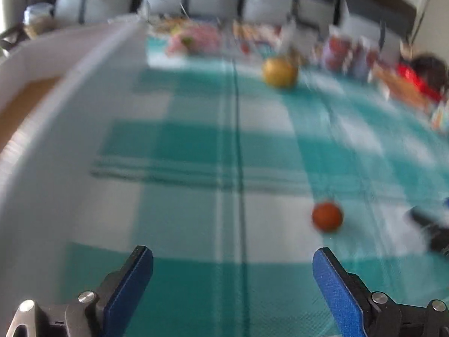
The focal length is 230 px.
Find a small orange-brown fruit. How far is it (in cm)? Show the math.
Position in the image: (327, 215)
Opposite edges: (327, 200), (327, 233)
Span in the image = 233 − 200 = 33 px
Real span ≈ 3.1 cm
Depth = focal length × real span ÷ span in the image = 230 × 3.1 ÷ 33 = 21.6 cm
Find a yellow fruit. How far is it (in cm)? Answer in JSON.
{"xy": [280, 72], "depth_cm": 35.5}
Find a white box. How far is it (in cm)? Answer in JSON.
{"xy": [58, 96], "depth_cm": 13.5}
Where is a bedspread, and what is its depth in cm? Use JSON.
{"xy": [234, 149], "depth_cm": 26.8}
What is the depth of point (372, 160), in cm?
29.9
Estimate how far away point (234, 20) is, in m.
1.024
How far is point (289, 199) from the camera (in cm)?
23.3
